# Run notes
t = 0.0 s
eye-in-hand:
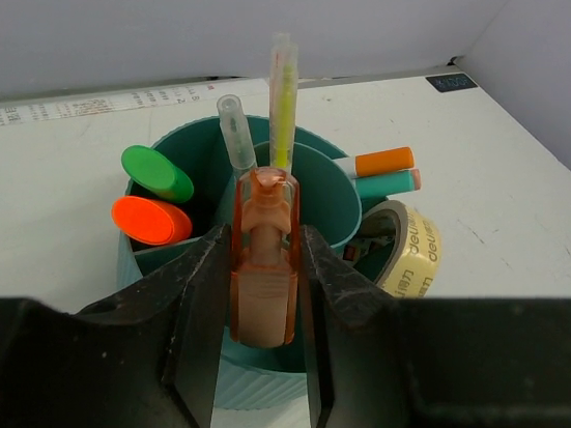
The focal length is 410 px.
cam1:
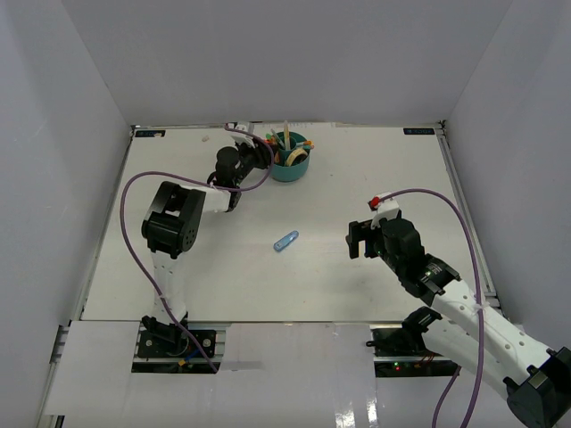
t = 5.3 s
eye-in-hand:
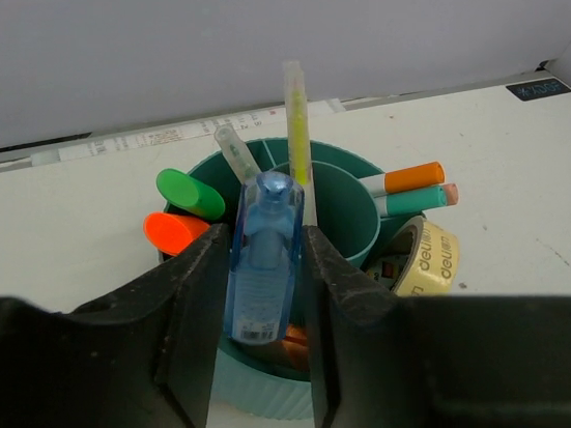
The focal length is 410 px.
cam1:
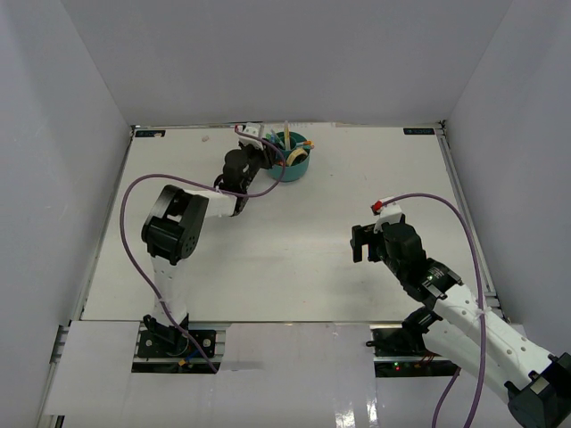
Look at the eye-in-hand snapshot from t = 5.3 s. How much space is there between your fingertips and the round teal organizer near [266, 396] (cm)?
8.4
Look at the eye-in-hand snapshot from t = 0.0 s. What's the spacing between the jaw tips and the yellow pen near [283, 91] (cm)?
6.1
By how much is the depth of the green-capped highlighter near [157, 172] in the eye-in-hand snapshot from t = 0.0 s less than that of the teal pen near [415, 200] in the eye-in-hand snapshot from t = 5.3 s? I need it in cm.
4.8
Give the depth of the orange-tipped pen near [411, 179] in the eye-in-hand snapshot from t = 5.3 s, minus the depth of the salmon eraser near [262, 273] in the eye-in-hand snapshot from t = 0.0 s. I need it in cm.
8.2
